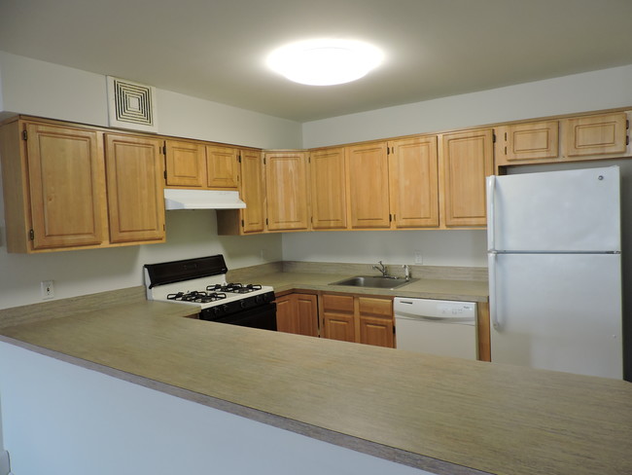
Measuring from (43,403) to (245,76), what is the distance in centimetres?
233

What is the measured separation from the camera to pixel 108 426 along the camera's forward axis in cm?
201

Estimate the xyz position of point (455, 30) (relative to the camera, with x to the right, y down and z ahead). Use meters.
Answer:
(0.75, -1.11, 2.32)

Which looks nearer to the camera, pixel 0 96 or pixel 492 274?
pixel 0 96

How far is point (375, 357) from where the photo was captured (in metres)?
1.80

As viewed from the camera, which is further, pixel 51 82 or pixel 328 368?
pixel 51 82

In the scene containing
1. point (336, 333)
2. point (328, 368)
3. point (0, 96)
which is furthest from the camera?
point (336, 333)

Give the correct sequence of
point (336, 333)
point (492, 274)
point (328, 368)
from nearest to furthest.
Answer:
point (328, 368) < point (492, 274) < point (336, 333)

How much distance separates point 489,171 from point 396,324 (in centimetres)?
138

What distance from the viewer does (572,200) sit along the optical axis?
2678 mm

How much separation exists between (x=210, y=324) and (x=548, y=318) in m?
2.12

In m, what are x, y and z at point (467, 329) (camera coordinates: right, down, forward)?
(1.09, 0.66, 3.12)

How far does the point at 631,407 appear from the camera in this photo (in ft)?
4.15

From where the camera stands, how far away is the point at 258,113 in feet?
13.5

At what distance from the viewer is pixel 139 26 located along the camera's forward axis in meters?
2.13

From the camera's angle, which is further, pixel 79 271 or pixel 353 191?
pixel 353 191

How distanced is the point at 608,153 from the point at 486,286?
1252mm

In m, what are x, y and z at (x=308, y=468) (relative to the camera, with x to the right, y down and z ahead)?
(-0.02, 0.72, 1.36)

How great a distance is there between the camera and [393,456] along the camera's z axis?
3.62 feet

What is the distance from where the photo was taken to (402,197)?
3.69 meters

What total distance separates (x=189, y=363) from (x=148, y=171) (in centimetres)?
173

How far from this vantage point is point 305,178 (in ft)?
13.7

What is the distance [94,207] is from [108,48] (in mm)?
966
